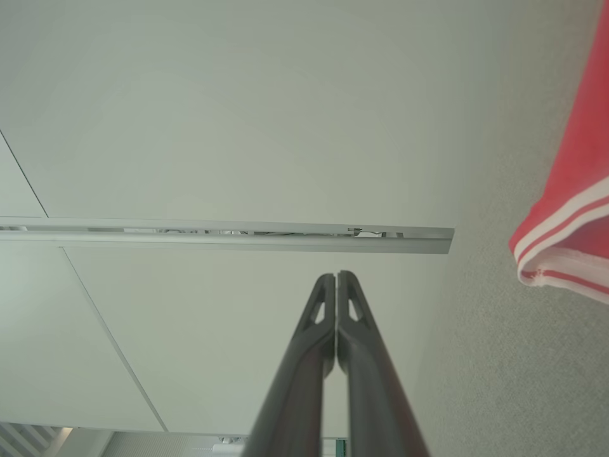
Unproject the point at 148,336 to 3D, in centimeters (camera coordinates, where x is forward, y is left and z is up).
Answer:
(103.4, 50.5, -35.0)

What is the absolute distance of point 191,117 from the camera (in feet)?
2.199

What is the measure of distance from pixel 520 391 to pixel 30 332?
1.448 metres

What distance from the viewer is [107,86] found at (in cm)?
66.1

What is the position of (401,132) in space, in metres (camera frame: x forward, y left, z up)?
(0.631, -0.195, 0.194)

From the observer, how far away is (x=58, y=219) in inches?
33.20

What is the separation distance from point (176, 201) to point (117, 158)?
14.7 cm

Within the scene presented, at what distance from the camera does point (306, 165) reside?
0.690 meters

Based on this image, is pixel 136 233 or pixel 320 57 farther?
pixel 136 233

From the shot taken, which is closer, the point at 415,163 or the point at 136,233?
the point at 415,163

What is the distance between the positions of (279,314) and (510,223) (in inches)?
29.86

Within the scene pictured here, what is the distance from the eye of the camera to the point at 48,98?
689mm

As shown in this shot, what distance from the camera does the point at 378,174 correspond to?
0.680 meters

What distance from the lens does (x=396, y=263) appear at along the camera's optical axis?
2.582ft

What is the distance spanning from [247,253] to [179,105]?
362mm

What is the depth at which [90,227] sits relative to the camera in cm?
84.9

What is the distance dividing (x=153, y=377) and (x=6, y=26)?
41.72 inches

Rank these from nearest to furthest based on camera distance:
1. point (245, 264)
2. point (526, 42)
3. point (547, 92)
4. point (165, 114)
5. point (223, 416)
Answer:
point (547, 92) → point (526, 42) → point (165, 114) → point (245, 264) → point (223, 416)

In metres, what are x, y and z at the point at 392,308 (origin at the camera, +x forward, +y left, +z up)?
(0.864, -0.251, -0.230)

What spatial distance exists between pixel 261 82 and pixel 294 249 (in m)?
0.378

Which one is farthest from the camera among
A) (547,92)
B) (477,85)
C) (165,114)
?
(165,114)

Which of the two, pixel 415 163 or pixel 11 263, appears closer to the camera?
pixel 415 163

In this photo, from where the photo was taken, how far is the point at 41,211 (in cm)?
84.2
